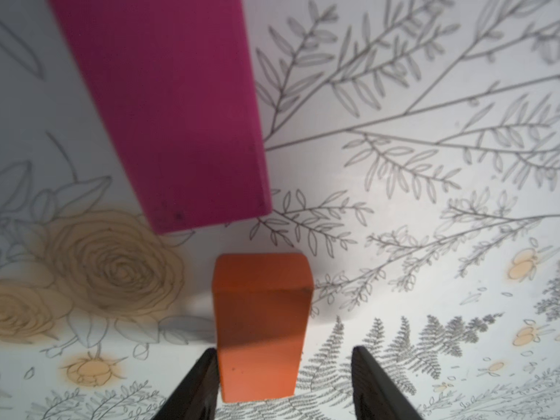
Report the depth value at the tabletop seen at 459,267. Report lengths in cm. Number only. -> 9.7
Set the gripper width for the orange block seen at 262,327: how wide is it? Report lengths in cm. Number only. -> 3.0
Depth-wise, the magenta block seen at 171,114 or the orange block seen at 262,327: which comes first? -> magenta block
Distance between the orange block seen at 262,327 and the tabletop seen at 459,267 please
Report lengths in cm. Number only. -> 7.9
